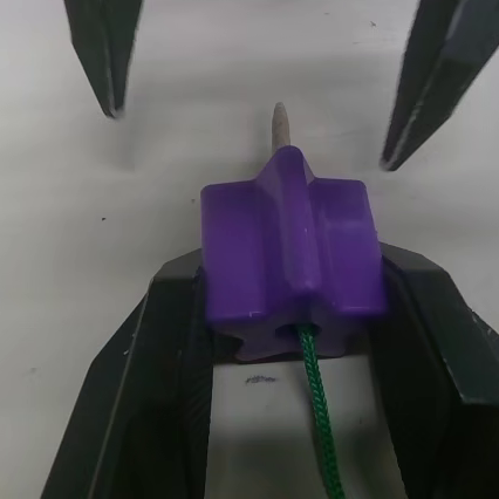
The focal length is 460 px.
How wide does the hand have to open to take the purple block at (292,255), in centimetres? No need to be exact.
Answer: 3 cm
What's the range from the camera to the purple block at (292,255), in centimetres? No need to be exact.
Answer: 7 cm
